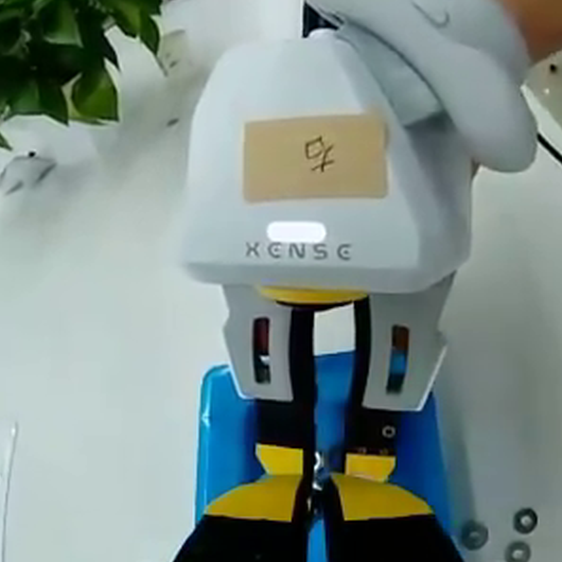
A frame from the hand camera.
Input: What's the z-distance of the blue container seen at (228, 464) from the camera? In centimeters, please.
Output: 20.7 cm
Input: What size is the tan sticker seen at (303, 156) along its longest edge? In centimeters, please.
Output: 2.5 cm
